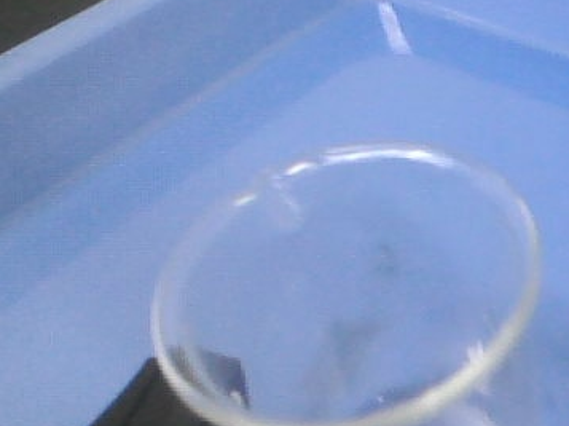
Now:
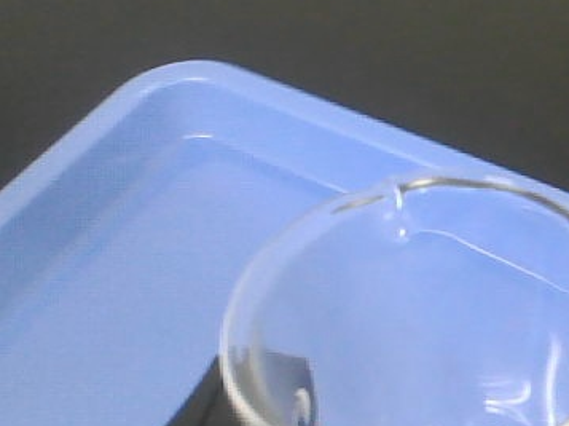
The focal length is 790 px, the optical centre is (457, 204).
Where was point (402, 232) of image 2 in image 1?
moved
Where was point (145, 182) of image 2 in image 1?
[287, 47]
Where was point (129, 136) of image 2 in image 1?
out of view
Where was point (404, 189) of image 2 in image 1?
moved
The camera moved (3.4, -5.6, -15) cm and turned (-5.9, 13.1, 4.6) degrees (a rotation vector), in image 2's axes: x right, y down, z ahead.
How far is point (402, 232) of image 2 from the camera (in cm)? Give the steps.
Same point in image 1: it moved, so can't triangulate
Depth by eye ≈ 12.8 cm
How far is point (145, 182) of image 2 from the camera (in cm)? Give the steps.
Same point in image 1: (287, 47)
Lens distortion: small
Corrected for the turn = (287, 47) rotated by (5.9, -13.1, -4.6) degrees = (59, -33)
Shift in y = -33 - 182 = -215 px
Pixels from centre = -33 - 204 = -237 px
Depth = (focal length * move down - pixels from centre * move ahead) / shift = (790 * (-5.6) - (-237) * (-15)) / (-215) = (-4424 - 3555) / (-215) = -7979 / (-215) = 37.1 cm
